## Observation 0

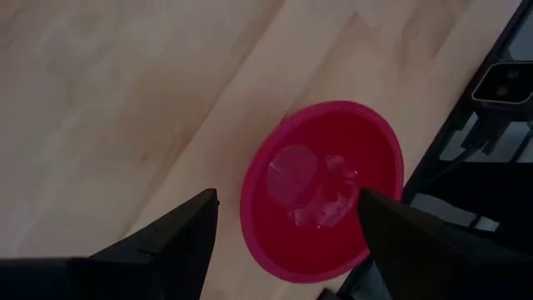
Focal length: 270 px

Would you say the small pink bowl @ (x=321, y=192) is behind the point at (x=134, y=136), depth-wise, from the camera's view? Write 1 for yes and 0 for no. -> 1
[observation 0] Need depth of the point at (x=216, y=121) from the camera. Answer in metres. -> 0.181 m
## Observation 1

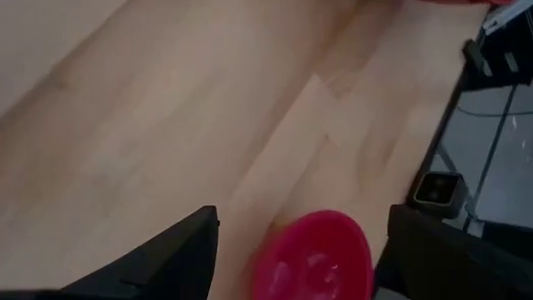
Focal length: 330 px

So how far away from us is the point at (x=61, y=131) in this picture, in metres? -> 0.196 m
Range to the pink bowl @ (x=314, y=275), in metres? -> 0.280 m
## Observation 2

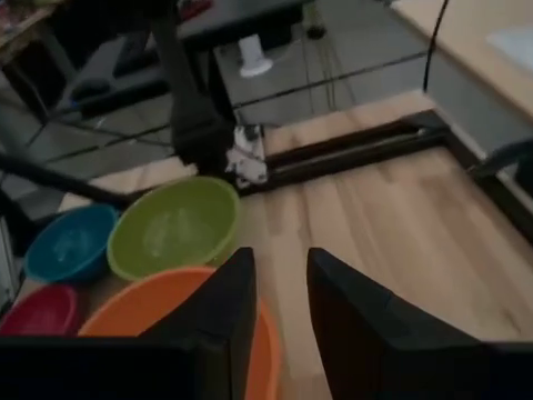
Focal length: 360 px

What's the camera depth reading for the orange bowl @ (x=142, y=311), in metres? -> 0.389 m
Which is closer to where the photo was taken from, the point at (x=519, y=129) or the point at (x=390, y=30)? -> The point at (x=519, y=129)
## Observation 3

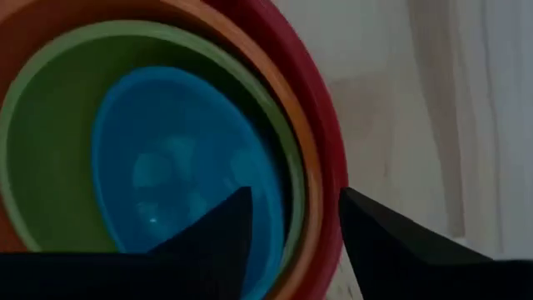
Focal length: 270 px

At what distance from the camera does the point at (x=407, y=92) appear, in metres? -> 0.209 m
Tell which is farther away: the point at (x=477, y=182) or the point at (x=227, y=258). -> The point at (x=477, y=182)
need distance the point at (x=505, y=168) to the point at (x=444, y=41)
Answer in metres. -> 0.113 m
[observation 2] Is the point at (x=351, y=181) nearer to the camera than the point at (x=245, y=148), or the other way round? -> The point at (x=351, y=181)
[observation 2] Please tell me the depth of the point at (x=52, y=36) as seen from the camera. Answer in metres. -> 2.963 m
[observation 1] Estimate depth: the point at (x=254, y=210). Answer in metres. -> 0.270 m
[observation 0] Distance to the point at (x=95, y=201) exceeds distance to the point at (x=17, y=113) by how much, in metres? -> 0.023 m
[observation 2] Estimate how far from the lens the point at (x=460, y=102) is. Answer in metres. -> 0.654 m
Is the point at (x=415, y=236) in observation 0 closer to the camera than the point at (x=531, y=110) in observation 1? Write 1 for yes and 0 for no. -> 1
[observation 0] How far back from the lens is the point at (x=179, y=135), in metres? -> 0.174 m
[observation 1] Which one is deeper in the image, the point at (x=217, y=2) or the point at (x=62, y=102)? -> The point at (x=217, y=2)
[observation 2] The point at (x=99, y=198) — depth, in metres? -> 0.585 m
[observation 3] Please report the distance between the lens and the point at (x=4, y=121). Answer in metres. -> 0.168 m
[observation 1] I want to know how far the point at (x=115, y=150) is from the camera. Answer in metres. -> 0.212 m
